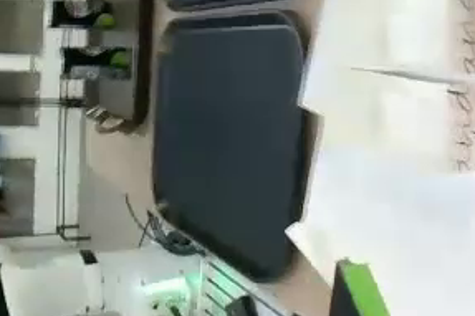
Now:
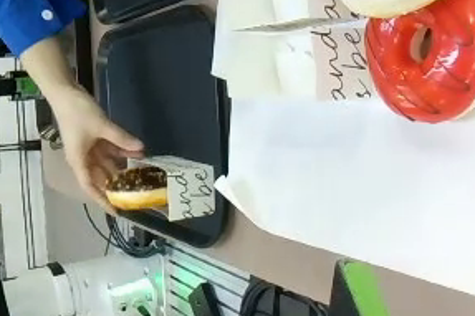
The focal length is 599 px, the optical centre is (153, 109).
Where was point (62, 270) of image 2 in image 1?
[93, 259]
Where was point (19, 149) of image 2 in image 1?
[59, 106]
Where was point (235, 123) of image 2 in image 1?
[322, 164]
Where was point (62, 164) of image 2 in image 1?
[105, 150]
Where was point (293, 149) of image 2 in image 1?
[391, 210]
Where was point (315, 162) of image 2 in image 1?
[415, 231]
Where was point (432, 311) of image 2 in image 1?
out of view
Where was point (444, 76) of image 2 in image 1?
out of view
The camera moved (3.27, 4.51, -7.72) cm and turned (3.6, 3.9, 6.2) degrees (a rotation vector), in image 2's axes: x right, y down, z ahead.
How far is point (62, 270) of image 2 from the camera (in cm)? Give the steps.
In image 1: (93, 259)
Lens distortion: too large to triangulate
Depth by eye ~ 116.6 cm
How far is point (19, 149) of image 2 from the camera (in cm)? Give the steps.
In image 1: (59, 106)
Lens distortion: small
With the camera's turn undone = (59, 106) rotated by (-3.6, -3.9, -6.2) degrees = (19, 156)
Shift in y = 156 - 149 = 7 px, too small to triangulate
Depth by eye ~ 483.9 cm
